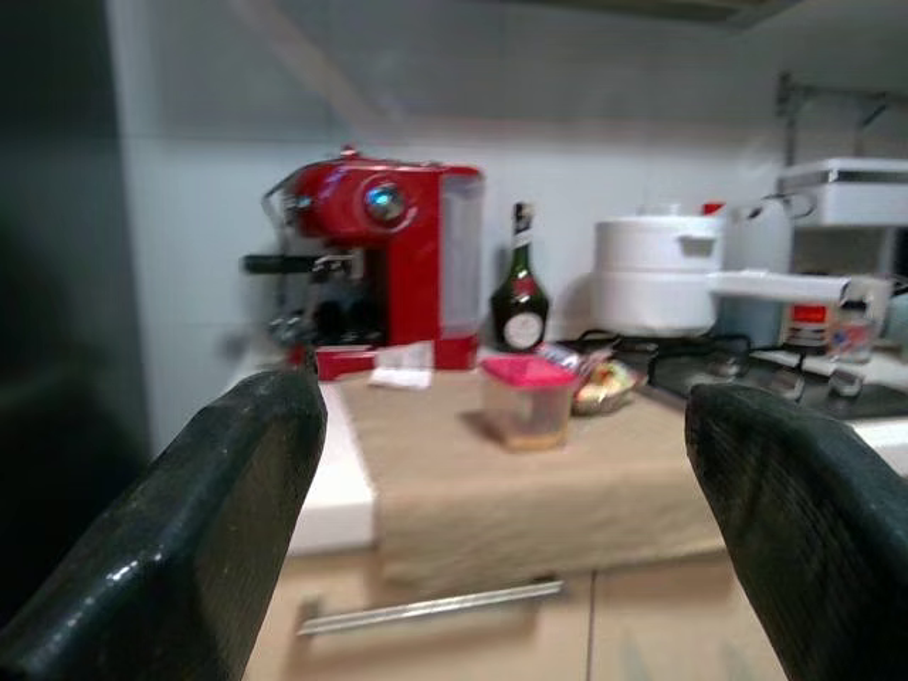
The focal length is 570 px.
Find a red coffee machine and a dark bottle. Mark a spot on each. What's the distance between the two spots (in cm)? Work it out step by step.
Red coffee machine: at (395, 226), depth ≈ 73.1 cm
Dark bottle: at (518, 301), depth ≈ 90.7 cm
Difference across the image ≈ 19.5 cm
Depth difference = 90.7 - 73.1 = 17.6 cm
Total distance = √(difference across the image² + depth difference²) = √(19.5² + 17.6²) = 26.3 cm
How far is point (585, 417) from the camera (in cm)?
57.9
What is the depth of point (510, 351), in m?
0.929
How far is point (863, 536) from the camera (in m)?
0.059
